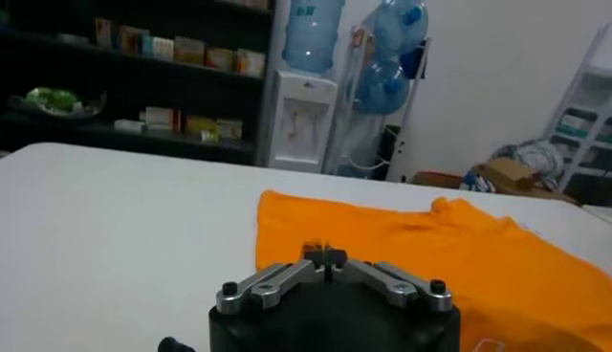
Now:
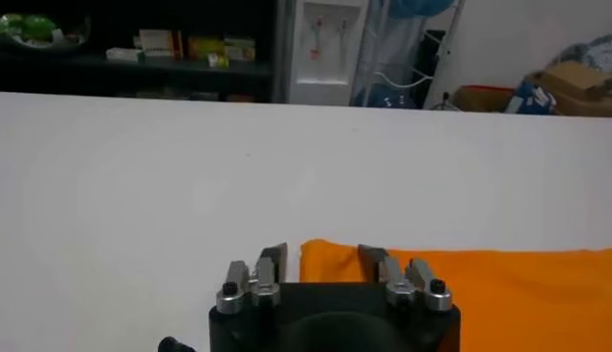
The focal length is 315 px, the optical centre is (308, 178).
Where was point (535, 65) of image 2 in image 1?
[477, 159]
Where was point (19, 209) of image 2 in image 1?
[89, 208]
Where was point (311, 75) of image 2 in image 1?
[287, 153]
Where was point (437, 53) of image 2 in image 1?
[394, 143]
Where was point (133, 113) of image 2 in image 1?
[152, 164]
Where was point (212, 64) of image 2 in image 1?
[204, 138]
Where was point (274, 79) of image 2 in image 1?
[256, 155]
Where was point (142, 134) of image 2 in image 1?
[159, 176]
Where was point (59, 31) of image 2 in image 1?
[80, 103]
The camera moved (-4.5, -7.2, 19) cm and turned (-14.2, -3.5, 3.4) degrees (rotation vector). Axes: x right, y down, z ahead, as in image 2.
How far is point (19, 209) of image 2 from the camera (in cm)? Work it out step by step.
Match in image 1: (89, 208)
Lens distortion: small
With the camera's turn undone = (89, 208) rotated by (14.2, 3.5, -3.4) degrees = (116, 142)
Shift in x = 116 − 19 = 97 px
Pixels from centre = 116 − 308 = -192 px
Depth = (focal length × move right − pixels from centre × move ahead) ÷ shift = (315 × (-4.5) − (-192) × 19) ÷ 97 = (-1417.5 − (-3648)) ÷ 97 = 2230.5 ÷ 97 = 23.0 cm
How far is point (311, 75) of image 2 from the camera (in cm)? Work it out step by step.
Match in image 1: (287, 153)
Lens distortion: small
With the camera's turn undone = (287, 153) rotated by (14.2, 3.5, -3.4) degrees = (302, 72)
Shift in x = 302 − 311 = -9 px, too small to triangulate
Depth ≈ 141.6 cm
